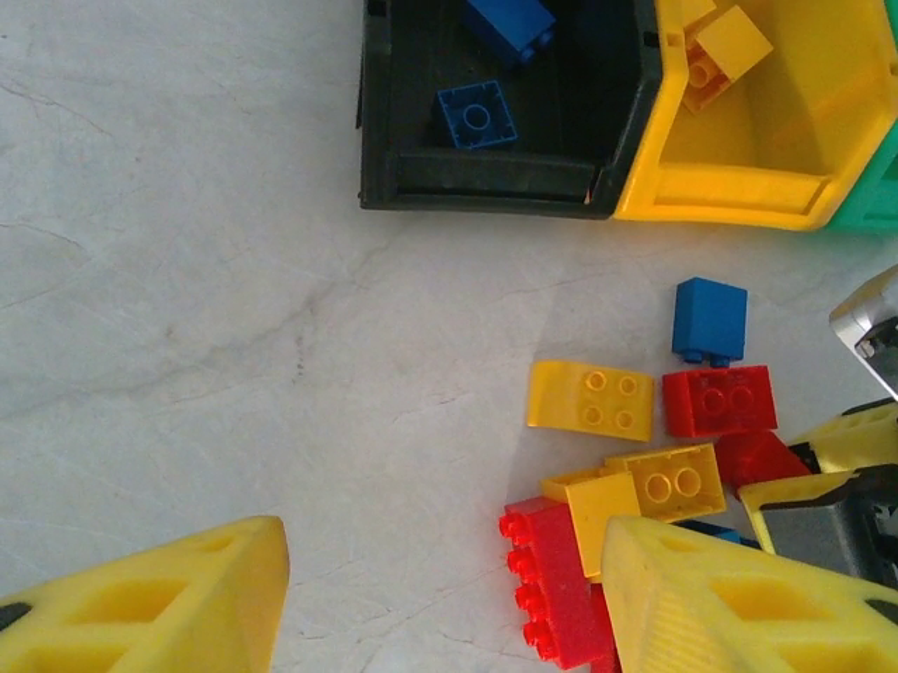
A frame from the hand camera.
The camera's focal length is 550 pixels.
Q1. Distance and direction, both horizontal and vertical, from the gripper's aim to the black bin at pixel (477,185)?
(A) right 1.6 centimeters, down 2.6 centimeters
(B) right 1.6 centimeters, up 2.6 centimeters
A1. (B)

Q2. Could you tell me the side and height adjustment to line the gripper up with the yellow bin at pixel (730,215)?
(A) right 14.4 centimeters, up 0.8 centimeters
(B) left 14.4 centimeters, up 0.8 centimeters
A2. (A)

Q3. How much farther forward along the approach axis is the yellow bin at pixel (730,215) than the fingertips?
(A) 20.4 centimeters
(B) 11.6 centimeters
(C) 35.8 centimeters
(D) 63.1 centimeters
A3. (A)

Q4. What distance along the pointing axis separates the jaws from the black bin at pixel (477,185)?
(A) 18.2 centimeters
(B) 33.5 centimeters
A4. (A)

